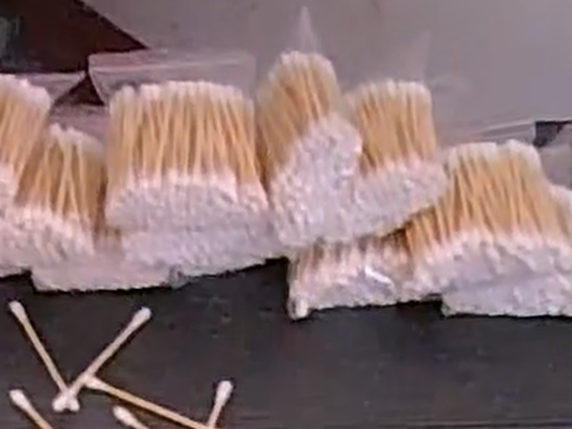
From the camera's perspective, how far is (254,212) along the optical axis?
17.37 inches

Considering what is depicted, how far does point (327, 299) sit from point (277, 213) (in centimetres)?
5.4

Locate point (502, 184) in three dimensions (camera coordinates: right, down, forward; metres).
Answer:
(0.095, -0.013, 0.475)

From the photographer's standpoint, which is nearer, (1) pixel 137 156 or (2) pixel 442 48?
(1) pixel 137 156

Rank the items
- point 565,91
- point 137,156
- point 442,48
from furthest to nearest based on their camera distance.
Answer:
point 442,48 > point 565,91 > point 137,156

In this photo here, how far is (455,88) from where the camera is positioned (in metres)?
0.820

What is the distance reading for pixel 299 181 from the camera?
1.461 ft

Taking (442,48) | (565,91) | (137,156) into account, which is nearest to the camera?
(137,156)

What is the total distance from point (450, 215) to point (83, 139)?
0.172 meters

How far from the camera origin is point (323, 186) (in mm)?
448

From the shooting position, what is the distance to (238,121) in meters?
0.464

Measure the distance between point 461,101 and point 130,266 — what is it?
0.421 metres

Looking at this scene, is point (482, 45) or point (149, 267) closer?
point (149, 267)

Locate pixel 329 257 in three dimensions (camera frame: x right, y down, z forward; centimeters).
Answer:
(1.9, 1.9, 47.5)

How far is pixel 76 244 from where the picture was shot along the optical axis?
45.0 cm

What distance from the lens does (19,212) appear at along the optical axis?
0.444m

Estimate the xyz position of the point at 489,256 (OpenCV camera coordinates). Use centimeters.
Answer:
(8.5, 1.8, 45.4)

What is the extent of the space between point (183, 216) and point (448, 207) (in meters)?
0.118

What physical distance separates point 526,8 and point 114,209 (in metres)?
0.442

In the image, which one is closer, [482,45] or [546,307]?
[546,307]

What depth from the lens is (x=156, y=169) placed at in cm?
43.5

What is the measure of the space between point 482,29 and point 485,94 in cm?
4.8

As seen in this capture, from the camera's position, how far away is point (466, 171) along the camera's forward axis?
0.483 metres
